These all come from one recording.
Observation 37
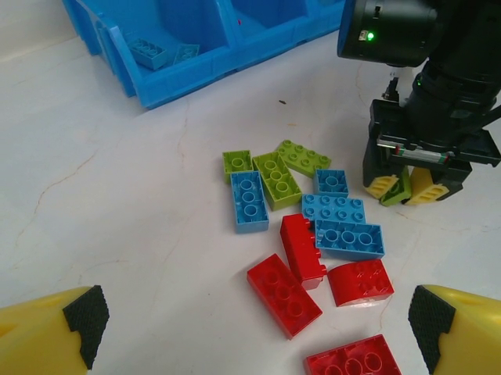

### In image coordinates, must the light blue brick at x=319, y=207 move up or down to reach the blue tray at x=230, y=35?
up

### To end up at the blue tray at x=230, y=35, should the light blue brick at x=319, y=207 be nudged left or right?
left

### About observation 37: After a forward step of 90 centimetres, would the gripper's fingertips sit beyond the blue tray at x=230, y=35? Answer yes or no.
yes

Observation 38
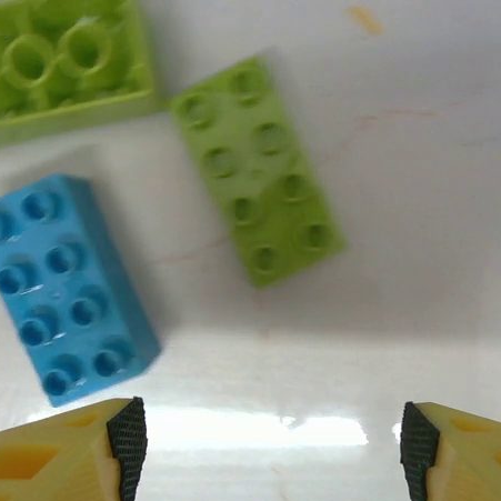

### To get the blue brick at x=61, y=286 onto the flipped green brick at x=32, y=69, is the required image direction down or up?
up

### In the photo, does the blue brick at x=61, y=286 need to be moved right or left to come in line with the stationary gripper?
right

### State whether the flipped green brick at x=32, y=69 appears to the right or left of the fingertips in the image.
left

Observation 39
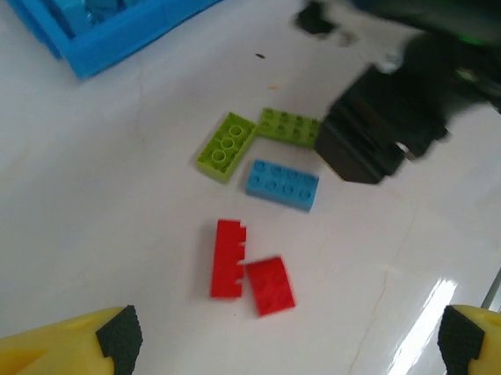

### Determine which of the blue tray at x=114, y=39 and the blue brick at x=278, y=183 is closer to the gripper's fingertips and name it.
blue brick

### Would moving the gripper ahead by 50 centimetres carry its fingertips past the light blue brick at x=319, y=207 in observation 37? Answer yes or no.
yes

